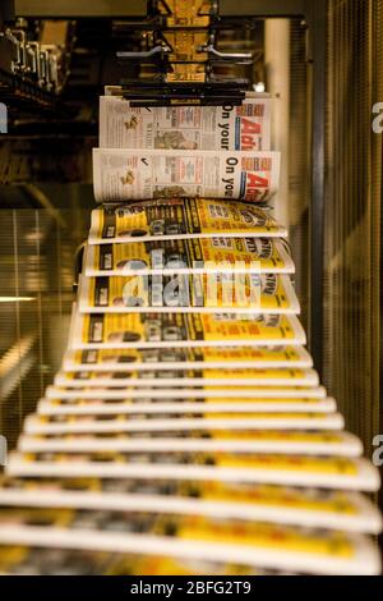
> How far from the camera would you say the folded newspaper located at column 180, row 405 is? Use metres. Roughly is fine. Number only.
1.42
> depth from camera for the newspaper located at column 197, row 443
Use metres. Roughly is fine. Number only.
1.33
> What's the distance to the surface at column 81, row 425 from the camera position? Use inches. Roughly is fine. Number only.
55
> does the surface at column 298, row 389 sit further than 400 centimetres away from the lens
No.
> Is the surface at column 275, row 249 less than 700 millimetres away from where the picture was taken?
No.
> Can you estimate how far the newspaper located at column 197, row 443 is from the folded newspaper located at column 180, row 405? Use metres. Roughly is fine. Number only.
0.10
